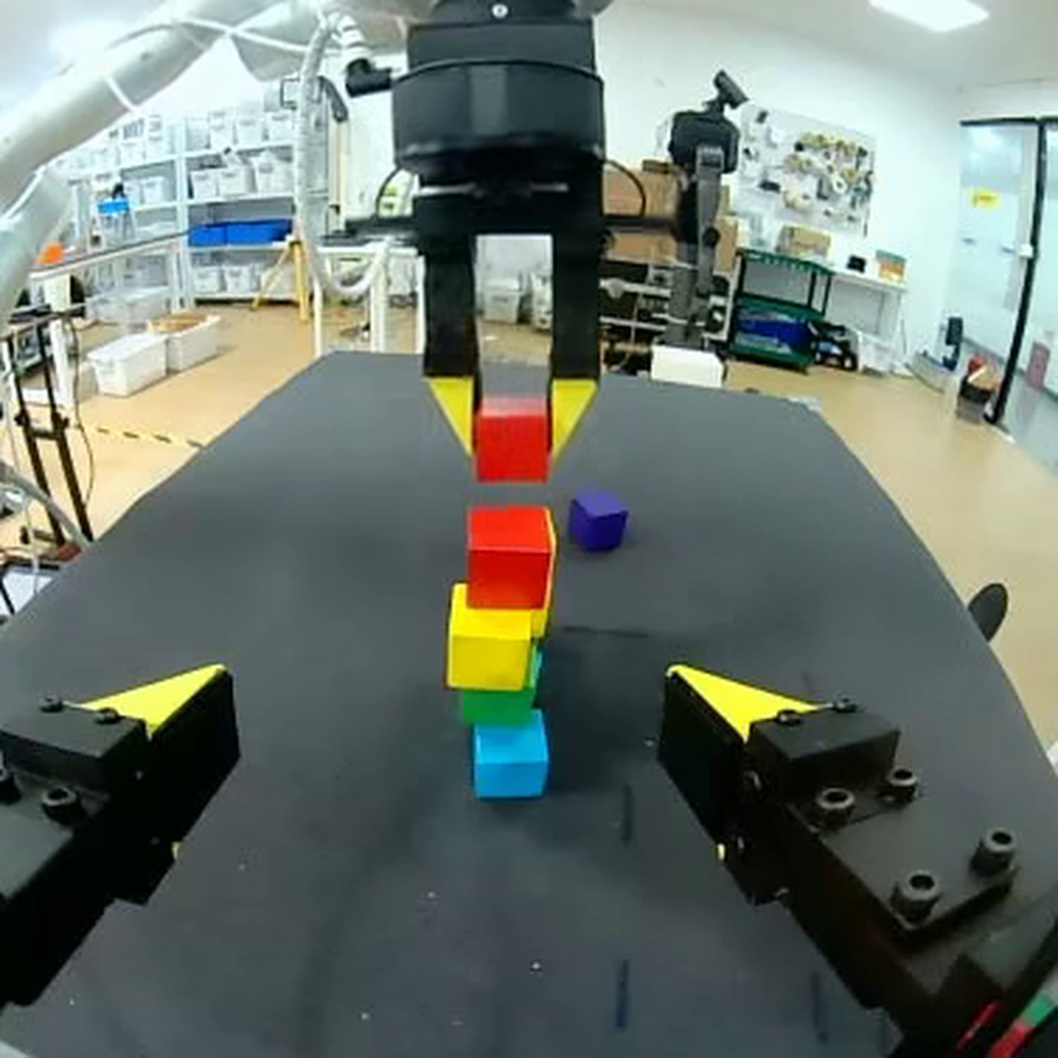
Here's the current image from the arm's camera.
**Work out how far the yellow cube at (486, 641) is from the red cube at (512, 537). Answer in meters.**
0.039m.

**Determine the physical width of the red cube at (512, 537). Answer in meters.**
0.029m.

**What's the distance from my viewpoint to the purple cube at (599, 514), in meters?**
0.401m.

